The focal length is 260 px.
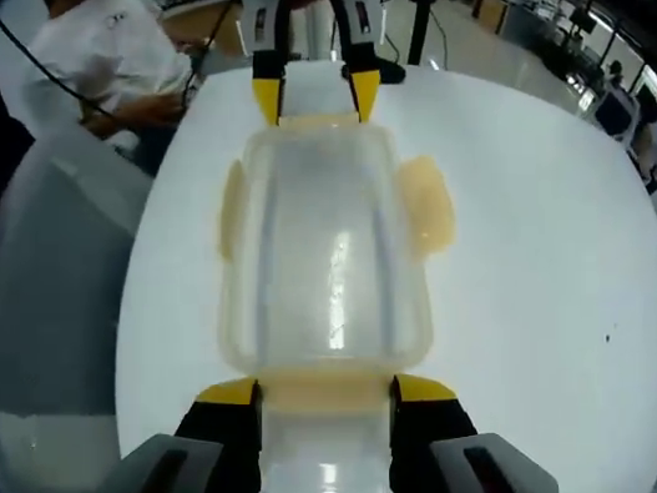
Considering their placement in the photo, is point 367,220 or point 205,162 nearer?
point 367,220

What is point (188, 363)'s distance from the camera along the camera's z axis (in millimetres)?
190

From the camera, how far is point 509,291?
0.703 ft

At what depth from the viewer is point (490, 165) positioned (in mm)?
280

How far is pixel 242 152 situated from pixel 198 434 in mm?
288

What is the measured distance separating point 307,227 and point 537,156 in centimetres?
37.6

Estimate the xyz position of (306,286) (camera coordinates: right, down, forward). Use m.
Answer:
(-0.016, 0.029, 0.192)

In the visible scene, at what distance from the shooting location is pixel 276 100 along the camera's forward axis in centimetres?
17.9

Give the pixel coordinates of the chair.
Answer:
(45, 256)

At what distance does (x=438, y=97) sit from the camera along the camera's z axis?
33.9 cm

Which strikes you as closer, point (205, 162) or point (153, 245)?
point (153, 245)

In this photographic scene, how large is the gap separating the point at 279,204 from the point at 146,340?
7.21 inches

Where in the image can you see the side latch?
(429,201)

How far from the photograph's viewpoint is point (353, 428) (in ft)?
0.561

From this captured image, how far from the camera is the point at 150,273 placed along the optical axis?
0.224m

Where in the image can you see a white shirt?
(107, 46)

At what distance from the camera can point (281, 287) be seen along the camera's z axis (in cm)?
19.3

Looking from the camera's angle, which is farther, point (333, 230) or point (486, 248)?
point (486, 248)

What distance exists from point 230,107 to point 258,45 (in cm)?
21.0

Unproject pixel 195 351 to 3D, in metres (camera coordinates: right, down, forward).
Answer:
(-0.116, 0.091, 0.195)

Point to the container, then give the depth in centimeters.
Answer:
[326, 256], 20.1 centimeters
